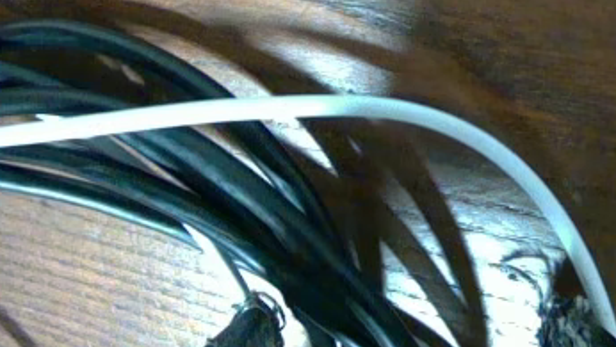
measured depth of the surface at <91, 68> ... 4.1 in
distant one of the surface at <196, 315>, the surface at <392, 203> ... the surface at <196, 315>
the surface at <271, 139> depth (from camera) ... 3.7 in
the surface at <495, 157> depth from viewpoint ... 3.3 in
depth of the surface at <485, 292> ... 3.8 in
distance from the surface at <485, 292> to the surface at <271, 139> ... 1.7 in
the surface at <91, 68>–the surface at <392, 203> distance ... 2.2 in
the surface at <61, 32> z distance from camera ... 4.0 in
